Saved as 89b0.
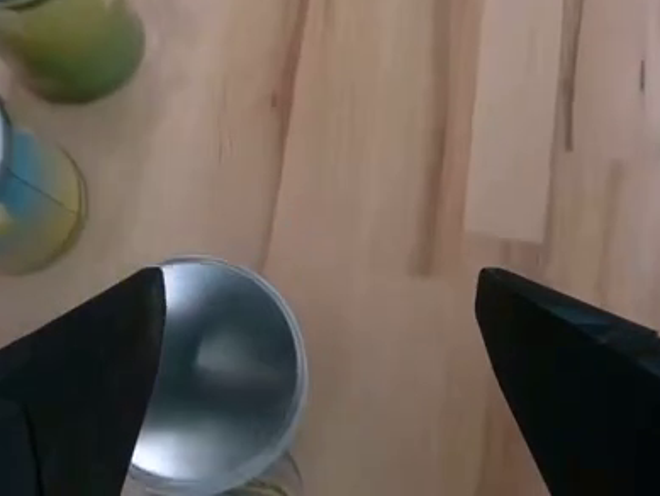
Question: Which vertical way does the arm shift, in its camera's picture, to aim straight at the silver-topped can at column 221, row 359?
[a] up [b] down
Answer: [b] down

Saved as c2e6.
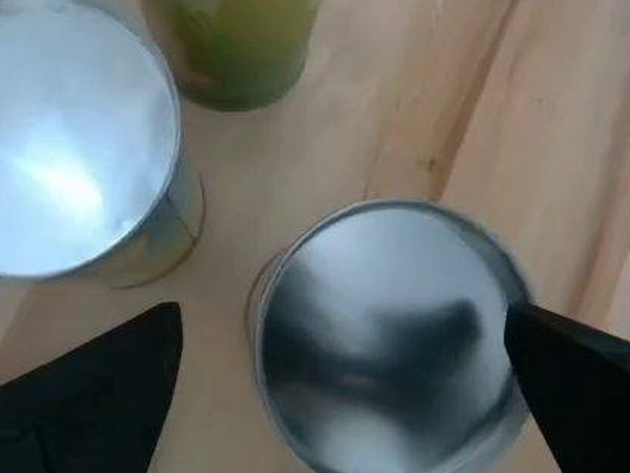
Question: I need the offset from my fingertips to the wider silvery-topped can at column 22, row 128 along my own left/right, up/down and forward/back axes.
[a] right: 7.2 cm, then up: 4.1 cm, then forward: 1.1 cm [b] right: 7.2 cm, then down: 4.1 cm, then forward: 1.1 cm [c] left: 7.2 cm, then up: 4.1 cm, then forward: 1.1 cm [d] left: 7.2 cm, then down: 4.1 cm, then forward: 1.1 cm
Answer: [c] left: 7.2 cm, then up: 4.1 cm, then forward: 1.1 cm

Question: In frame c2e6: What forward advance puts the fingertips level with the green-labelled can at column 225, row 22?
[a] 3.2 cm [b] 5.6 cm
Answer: [b] 5.6 cm

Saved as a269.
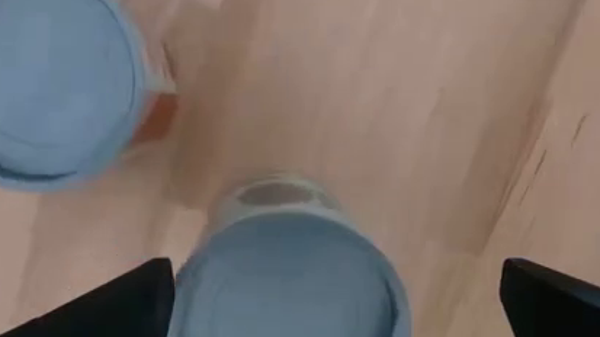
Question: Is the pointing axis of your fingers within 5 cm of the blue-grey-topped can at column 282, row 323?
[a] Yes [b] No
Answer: [a] Yes

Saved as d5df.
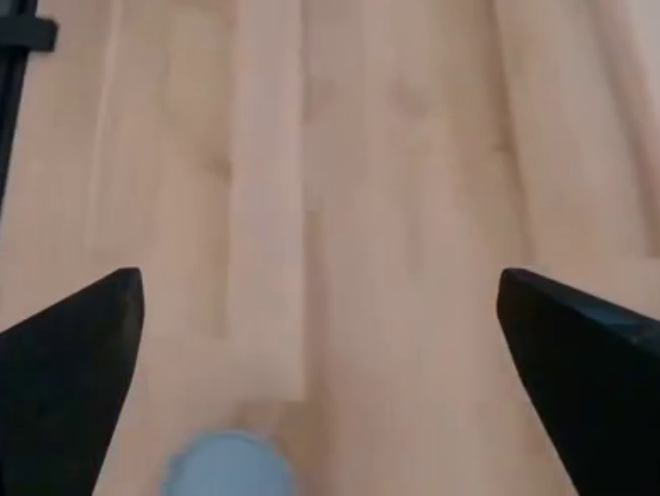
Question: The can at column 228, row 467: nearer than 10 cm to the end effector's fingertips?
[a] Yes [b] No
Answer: [b] No

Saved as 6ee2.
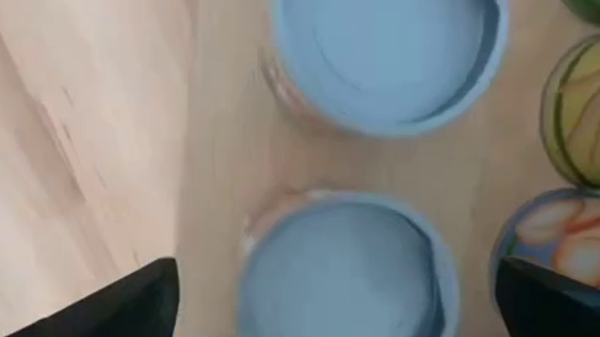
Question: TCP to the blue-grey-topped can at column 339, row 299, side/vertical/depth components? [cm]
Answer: Left: 0.0 cm, then down: 1.8 cm, then forward: 1.7 cm.

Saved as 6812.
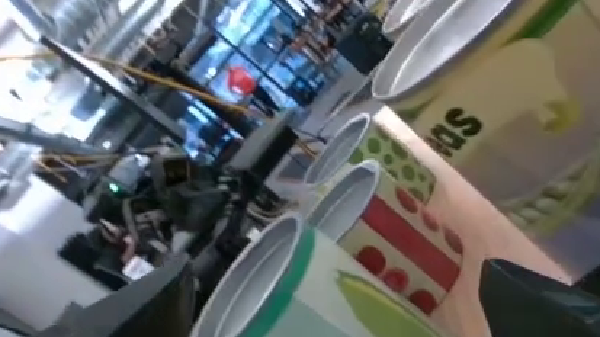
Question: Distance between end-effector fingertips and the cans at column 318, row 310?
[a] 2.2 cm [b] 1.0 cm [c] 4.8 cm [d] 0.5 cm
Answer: [c] 4.8 cm

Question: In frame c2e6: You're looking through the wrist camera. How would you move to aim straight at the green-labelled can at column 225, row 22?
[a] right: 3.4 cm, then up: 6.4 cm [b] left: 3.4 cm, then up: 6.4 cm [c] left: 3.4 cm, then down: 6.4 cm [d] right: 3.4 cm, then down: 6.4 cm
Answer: [b] left: 3.4 cm, then up: 6.4 cm

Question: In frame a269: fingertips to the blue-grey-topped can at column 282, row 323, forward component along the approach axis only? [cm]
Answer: 1.0 cm.

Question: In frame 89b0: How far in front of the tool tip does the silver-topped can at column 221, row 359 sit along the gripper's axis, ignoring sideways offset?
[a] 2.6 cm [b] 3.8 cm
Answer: [b] 3.8 cm

